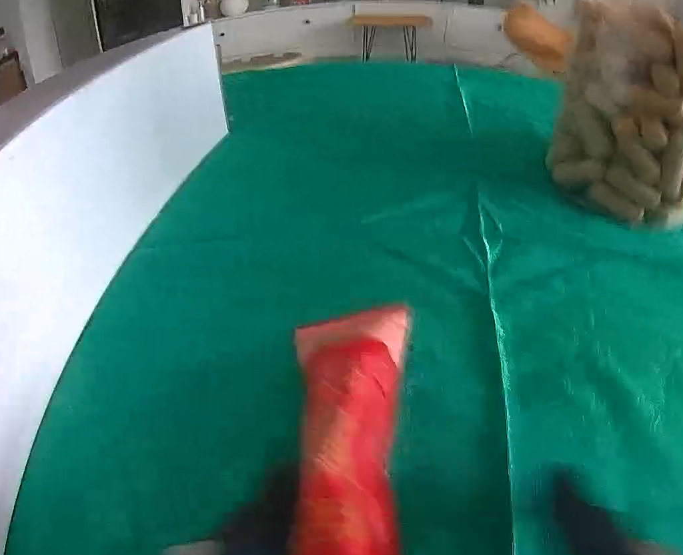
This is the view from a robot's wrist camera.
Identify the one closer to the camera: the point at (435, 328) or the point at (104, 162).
the point at (435, 328)
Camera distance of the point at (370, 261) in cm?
roughly 18.7 centimeters
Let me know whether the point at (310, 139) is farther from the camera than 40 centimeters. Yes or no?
no
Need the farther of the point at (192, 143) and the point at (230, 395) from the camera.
the point at (192, 143)
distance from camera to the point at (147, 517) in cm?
roughly 11.0 centimeters
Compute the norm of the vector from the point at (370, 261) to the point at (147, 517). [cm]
roughly 13.9 centimeters
